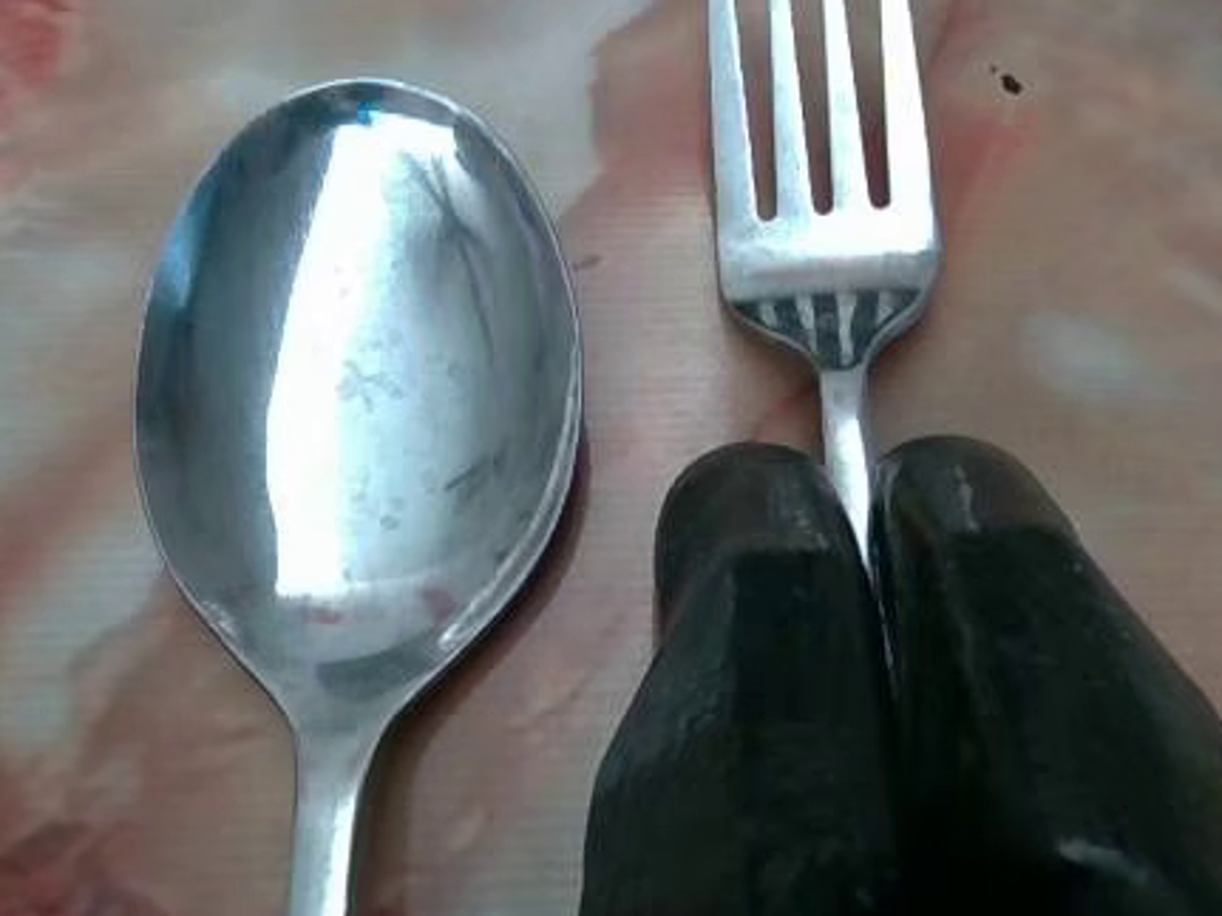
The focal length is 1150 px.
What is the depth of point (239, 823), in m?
0.098
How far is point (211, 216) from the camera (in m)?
0.105
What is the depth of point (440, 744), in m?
0.101
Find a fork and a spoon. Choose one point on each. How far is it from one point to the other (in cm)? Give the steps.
Fork: at (829, 282), depth ≈ 12.7 cm
Spoon: at (355, 401), depth ≈ 10.1 cm
Difference in the image plane ≈ 4.8 cm
Depth difference = 12.7 − 10.1 = 2.6 cm
Straight-line distance = √(difference in the image plane² + depth difference²) = √(4.8² + 2.6²) = 5.5 cm
